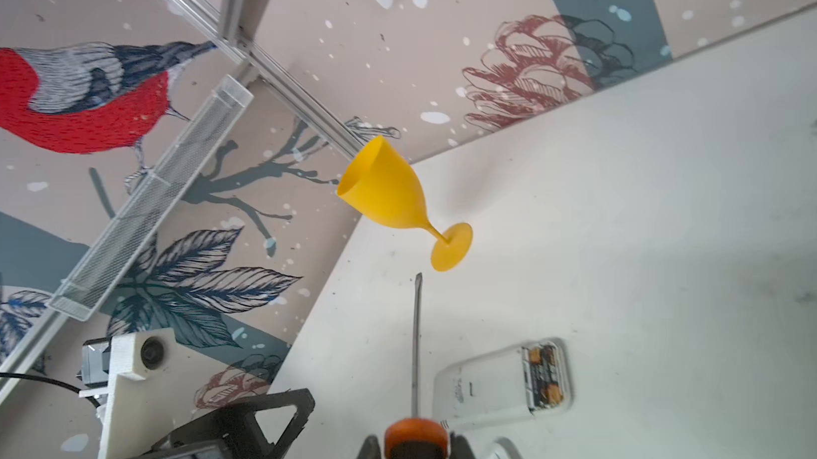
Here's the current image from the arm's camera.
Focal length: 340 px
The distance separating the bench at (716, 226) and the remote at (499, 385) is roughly 19.7 centimeters.
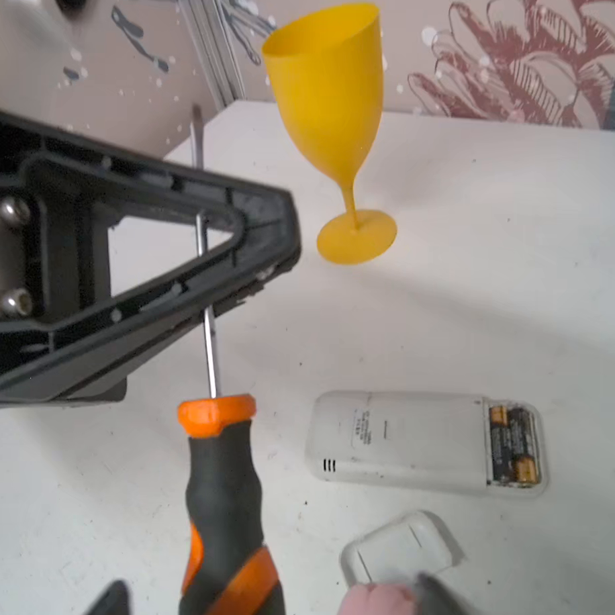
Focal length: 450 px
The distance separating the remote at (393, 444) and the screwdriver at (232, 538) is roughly 18.6 centimeters.
